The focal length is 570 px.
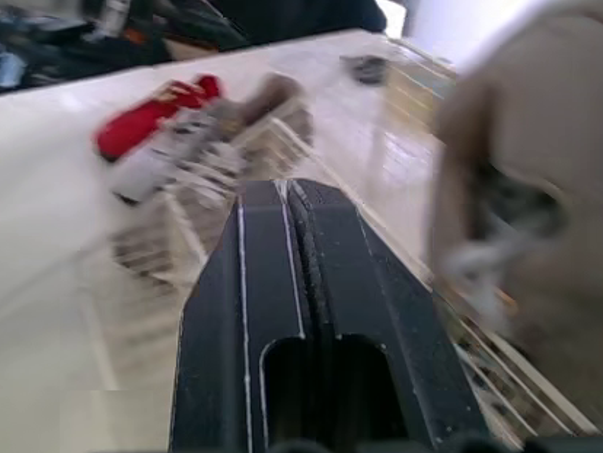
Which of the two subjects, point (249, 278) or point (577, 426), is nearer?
point (249, 278)

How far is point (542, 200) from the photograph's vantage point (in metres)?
0.196

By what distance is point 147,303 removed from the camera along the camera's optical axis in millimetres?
459

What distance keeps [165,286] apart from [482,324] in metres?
0.315

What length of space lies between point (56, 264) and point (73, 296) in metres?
0.043

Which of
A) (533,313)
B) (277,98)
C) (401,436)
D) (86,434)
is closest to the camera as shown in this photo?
(401,436)

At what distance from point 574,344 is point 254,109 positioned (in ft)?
1.336

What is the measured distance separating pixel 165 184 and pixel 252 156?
9.8 cm

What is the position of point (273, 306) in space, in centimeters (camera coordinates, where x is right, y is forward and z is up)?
(-0.3, 6.7, -0.9)

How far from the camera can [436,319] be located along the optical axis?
2.81 inches

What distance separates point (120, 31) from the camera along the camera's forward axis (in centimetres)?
44.4

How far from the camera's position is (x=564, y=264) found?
0.193m

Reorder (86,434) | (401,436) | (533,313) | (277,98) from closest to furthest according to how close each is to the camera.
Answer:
(401,436) < (533,313) < (86,434) < (277,98)

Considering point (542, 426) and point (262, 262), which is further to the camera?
point (542, 426)

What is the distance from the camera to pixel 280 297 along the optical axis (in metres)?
0.068

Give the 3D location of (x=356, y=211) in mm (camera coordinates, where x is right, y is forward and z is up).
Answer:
(8, 83, 2)

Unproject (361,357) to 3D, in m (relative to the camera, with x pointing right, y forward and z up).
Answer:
(0.007, 0.066, -0.014)

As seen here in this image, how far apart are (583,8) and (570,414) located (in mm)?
146

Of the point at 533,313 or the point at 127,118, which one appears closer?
the point at 533,313

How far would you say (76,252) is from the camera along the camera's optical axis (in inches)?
19.41

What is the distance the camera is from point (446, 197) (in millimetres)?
219

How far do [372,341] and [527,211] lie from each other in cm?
15.1

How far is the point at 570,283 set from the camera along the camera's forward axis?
0.646 ft
